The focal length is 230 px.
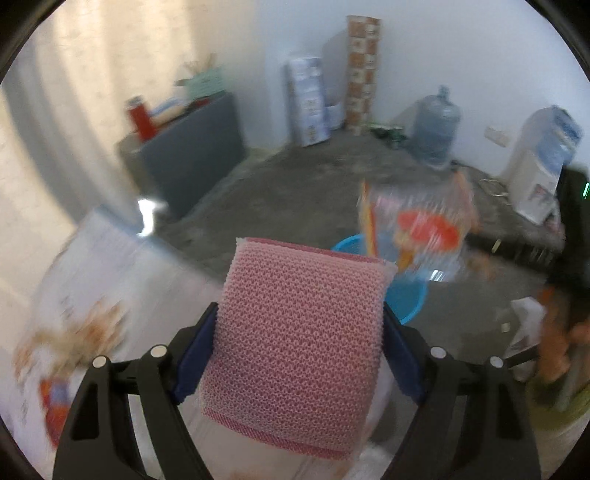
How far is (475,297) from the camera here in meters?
0.619

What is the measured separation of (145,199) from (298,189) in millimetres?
756

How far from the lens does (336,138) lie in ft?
4.045

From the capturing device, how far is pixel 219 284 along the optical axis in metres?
0.223

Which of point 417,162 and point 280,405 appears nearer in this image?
point 280,405

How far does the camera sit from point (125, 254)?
256 mm

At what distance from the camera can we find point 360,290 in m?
0.094

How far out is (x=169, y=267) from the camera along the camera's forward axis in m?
0.240

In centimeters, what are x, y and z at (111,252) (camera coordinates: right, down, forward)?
(-27.9, 0.8, 26.0)

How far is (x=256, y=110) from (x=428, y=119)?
35.73 inches

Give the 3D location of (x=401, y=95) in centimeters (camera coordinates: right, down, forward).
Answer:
(62.1, -88.7, 100.0)

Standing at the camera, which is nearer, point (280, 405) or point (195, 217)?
point (280, 405)

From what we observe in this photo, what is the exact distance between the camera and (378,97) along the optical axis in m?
1.085

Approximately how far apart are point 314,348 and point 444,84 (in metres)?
1.426

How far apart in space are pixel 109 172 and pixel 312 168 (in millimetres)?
945

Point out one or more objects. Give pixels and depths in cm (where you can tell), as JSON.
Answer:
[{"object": "blurred snack wrapper", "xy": [416, 229]}, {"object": "grey concrete floor", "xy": [295, 192], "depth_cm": 97.1}, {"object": "pink knitted mesh scouring sponge", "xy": [298, 343]}, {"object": "round blue plastic basket", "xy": [409, 299], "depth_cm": 46.1}]

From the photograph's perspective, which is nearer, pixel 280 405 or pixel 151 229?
pixel 280 405

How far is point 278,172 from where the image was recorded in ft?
3.479
